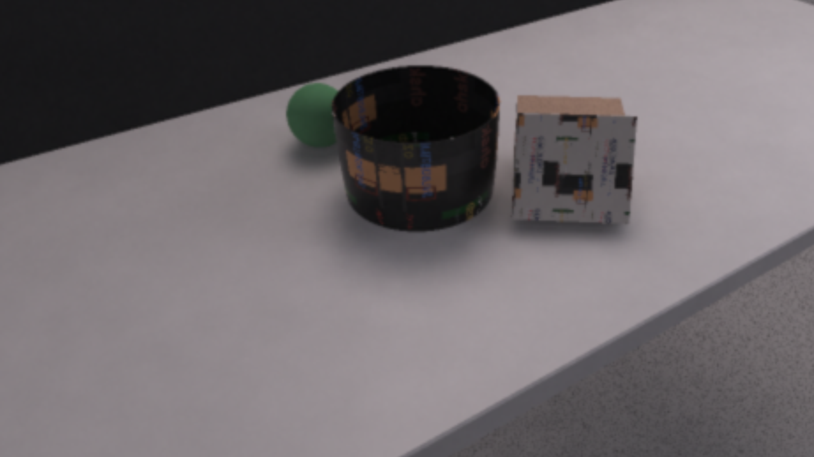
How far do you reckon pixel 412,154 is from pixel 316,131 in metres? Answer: about 0.17 m
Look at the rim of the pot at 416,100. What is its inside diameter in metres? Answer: about 0.15 m
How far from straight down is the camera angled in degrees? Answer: about 52 degrees
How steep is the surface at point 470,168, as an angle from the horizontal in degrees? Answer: about 89 degrees
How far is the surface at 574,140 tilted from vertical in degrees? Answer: about 31 degrees
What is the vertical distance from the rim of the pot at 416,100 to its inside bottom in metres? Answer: about 0.09 m
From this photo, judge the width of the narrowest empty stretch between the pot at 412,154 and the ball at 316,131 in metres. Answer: about 0.03 m
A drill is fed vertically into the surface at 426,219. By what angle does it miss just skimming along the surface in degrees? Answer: about 4 degrees
